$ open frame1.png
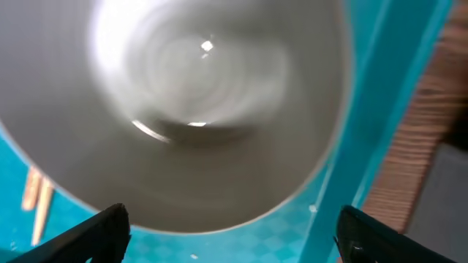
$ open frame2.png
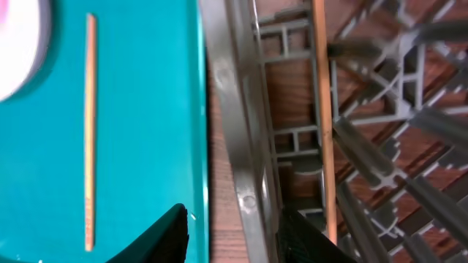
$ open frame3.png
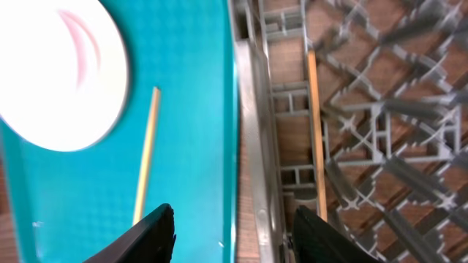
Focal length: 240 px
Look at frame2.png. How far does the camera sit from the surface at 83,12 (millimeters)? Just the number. 184
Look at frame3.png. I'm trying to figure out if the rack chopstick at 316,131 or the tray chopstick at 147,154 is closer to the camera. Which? rack chopstick
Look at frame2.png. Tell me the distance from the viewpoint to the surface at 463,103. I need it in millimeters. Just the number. 159
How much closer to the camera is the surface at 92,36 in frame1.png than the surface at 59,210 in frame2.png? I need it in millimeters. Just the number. 147
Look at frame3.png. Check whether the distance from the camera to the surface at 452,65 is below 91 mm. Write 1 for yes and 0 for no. 0
